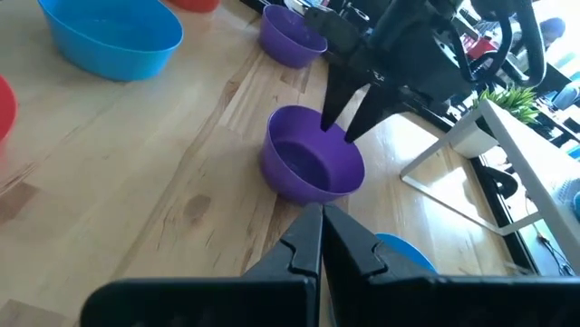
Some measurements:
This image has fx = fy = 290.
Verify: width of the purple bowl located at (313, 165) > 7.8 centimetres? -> Yes.
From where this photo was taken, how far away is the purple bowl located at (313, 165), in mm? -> 350 millimetres.
